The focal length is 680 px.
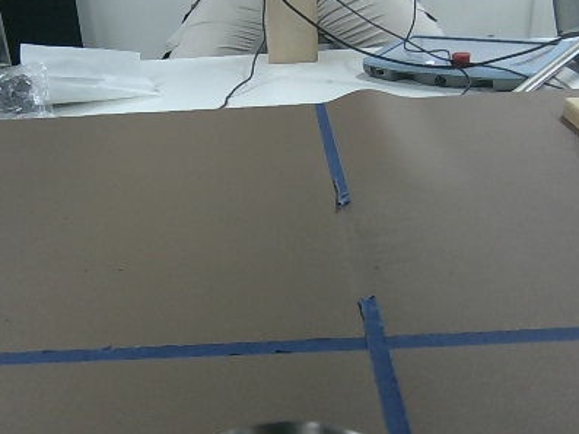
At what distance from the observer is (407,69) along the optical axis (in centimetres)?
110.1

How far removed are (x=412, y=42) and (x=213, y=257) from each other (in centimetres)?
92.3

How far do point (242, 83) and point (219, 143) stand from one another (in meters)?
0.550

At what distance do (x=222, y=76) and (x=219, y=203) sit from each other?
76.8cm

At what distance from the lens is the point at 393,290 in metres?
0.378

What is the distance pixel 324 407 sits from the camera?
0.976 ft

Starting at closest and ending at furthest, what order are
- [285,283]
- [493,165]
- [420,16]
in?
[285,283], [493,165], [420,16]

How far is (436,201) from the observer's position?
47.5 centimetres

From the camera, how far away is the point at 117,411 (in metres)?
0.300

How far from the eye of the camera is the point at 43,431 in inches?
11.39

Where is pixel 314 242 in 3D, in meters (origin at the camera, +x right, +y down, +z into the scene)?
(0.016, 0.016, 0.431)

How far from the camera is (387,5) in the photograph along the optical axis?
4.953 ft

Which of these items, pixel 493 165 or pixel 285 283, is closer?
pixel 285 283

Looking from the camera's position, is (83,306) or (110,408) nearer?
(110,408)

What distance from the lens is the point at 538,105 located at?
2.140ft

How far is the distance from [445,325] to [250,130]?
33.2cm

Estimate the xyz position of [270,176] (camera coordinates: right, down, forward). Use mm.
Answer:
(-15, -31, 527)

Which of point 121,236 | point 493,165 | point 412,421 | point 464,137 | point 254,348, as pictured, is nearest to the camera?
point 412,421

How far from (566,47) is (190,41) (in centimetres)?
77.3

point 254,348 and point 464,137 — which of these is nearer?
point 254,348

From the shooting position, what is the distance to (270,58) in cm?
127.6

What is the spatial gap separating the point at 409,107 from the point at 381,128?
0.068 metres

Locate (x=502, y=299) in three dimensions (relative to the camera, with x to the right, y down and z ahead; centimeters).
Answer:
(11.3, 4.4, 36.7)
